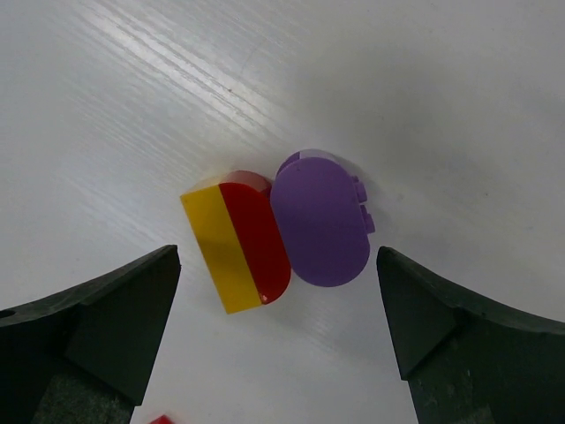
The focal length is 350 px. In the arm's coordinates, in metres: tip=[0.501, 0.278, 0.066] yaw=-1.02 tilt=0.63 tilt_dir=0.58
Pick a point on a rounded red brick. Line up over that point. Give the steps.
Rounded red brick: at (258, 234)
Where the gripper would land: (278, 245)
Offset right in the image ≈ -0.009 m
Offset up in the image ≈ 0.006 m
Image right, in the arm's axes = (cos(yaw), sin(yaw)) = (cos(-1.02), sin(-1.02)) = (0.523, -0.852)
Image up, in the arm's axes = (-sin(yaw), cos(yaw)) = (0.852, 0.523)
Move = offset right × image right + offset up × image up = -0.009 × (0.523, -0.852) + 0.006 × (0.852, 0.523) = (0.000, 0.011) m
New position = tip + move = (0.501, 0.278) + (0.000, 0.011) = (0.501, 0.289) m
Length of the move = √(0.000² + 0.011²) = 0.011 m
Lined up before moving (within 0.02 m)? 0.011 < 0.02, so yes
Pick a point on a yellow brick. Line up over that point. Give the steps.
Yellow brick: at (212, 251)
Where the gripper would land: (278, 245)
Offset right in the image ≈ -0.031 m
Offset up in the image ≈ -0.003 m
Image right, in the arm's axes = (cos(yaw), sin(yaw)) = (cos(-1.02), sin(-1.02)) = (0.523, -0.852)
Image up, in the arm's axes = (-sin(yaw), cos(yaw)) = (0.852, 0.523)
Move = offset right × image right + offset up × image up = -0.031 × (0.523, -0.852) + (-0.003) × (0.852, 0.523) = (-0.019, 0.025) m
New position = tip + move = (0.501, 0.278) + (-0.019, 0.025) = (0.482, 0.303) m
Length of the move = √((-0.019)² + 0.025²) = 0.031 m
Lined up before moving (within 0.02 m)? 0.031 ≥ 0.02, so no
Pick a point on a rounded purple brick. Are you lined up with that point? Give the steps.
Rounded purple brick: at (320, 216)
Where the gripper would land: (278, 245)
Offset right in the image ≈ 0.018 m
Offset up in the image ≈ 0.015 m
Image right, in the arm's axes = (cos(yaw), sin(yaw)) = (cos(-1.02), sin(-1.02)) = (0.523, -0.852)
Image up, in the arm's axes = (-sin(yaw), cos(yaw)) = (0.852, 0.523)
Move = offset right × image right + offset up × image up = 0.018 × (0.523, -0.852) + 0.015 × (0.852, 0.523) = (0.022, -0.007) m
New position = tip + move = (0.501, 0.278) + (0.022, -0.007) = (0.523, 0.271) m
Length of the move = √(0.022² + (-0.007)²) = 0.023 m
Lined up (within 0.02 m)? 0.023 ≥ 0.02, so no
